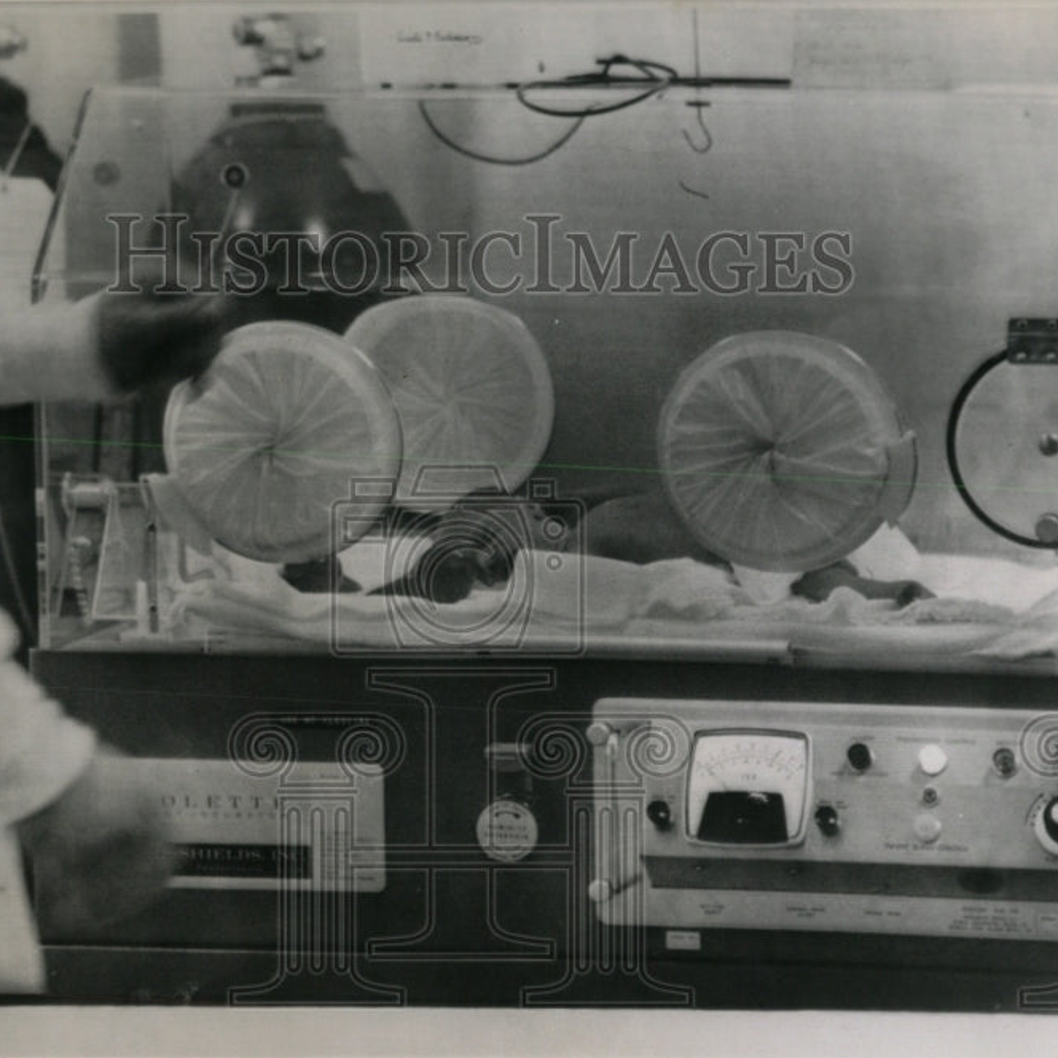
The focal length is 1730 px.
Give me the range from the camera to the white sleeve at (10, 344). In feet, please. 4.4 ft
